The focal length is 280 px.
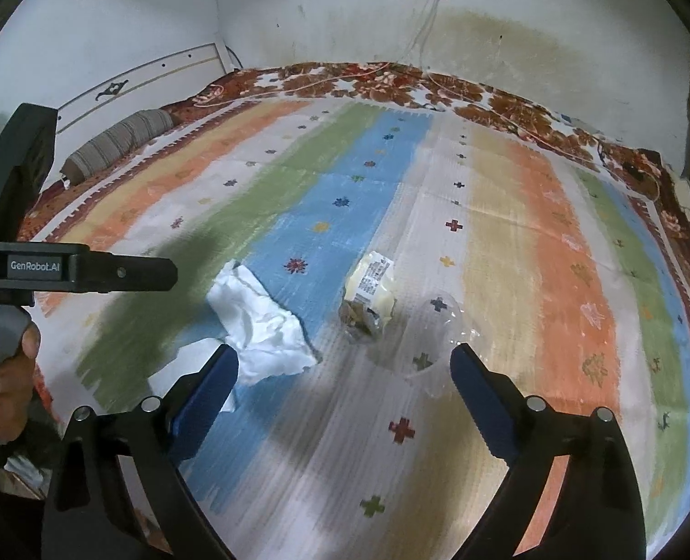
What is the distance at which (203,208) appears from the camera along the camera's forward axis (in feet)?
1.136

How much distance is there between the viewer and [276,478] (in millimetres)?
146

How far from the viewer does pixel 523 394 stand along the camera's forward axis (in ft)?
0.601

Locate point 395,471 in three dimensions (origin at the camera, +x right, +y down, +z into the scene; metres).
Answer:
(0.033, 0.128, 0.153)

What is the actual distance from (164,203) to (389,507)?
18.26 inches

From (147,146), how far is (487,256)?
838 millimetres

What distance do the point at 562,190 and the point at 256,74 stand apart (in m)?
1.168

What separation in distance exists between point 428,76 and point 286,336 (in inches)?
38.69

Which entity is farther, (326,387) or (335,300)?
(335,300)

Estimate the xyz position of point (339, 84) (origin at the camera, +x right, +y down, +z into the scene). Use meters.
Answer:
(-0.019, -0.648, 0.765)

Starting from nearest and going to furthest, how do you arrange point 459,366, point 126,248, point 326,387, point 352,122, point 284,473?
point 459,366 < point 284,473 < point 326,387 < point 126,248 < point 352,122

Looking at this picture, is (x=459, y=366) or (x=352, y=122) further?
(x=352, y=122)

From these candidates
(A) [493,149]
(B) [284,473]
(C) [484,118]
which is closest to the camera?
(B) [284,473]

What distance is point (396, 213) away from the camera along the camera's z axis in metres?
0.328

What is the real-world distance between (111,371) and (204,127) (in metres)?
0.678

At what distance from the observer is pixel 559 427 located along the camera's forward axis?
0.055 m

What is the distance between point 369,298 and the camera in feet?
0.710

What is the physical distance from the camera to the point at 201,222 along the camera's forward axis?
12.74 inches

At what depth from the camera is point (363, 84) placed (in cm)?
75.5

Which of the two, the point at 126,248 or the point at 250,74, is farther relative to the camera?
the point at 250,74

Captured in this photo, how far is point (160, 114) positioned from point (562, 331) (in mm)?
1053

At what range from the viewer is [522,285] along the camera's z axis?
25.6 centimetres

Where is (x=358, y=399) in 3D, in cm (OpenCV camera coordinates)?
(1.0, 8.6, 18.8)
